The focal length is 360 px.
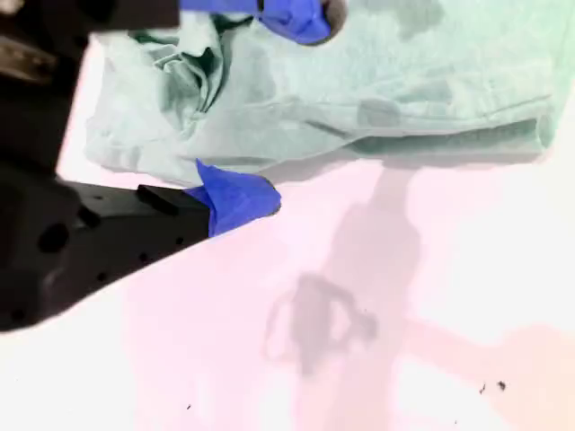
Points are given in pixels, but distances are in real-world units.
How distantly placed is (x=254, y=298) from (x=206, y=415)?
94 mm

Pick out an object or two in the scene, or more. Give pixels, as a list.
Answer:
- tshirt (404, 81)

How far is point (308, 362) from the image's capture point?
0.18m

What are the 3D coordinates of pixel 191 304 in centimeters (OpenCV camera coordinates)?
(-6.5, 5.6, 23.2)

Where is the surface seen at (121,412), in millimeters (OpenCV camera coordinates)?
(-139, 159, 289)

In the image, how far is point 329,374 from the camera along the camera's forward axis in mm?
168

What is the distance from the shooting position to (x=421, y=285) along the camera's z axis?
0.452ft

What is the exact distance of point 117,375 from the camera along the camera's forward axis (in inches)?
11.51

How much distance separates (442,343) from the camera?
0.436ft

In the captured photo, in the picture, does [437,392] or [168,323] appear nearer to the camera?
[437,392]

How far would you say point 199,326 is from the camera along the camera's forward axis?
0.23 m

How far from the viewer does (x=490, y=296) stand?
12.2 cm

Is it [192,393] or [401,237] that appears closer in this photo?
[401,237]

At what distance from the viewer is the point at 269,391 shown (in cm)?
19.4

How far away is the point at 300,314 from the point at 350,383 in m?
0.04

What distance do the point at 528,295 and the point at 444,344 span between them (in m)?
0.04

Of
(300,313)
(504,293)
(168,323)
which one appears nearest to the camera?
(504,293)

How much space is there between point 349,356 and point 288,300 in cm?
4.2
